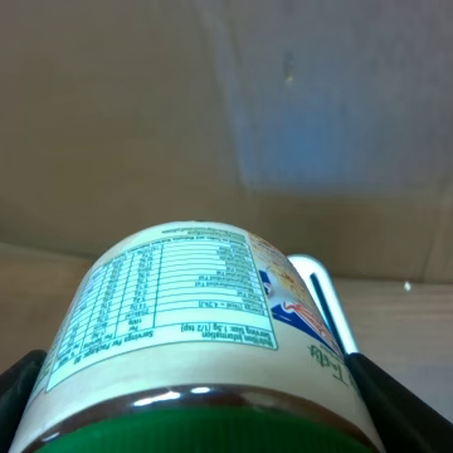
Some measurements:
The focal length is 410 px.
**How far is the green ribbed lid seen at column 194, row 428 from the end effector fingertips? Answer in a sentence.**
From the fingertips, the distance to the green ribbed lid seen at column 194, row 428 comes to 1.5 in.

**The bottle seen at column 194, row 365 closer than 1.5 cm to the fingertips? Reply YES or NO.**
NO

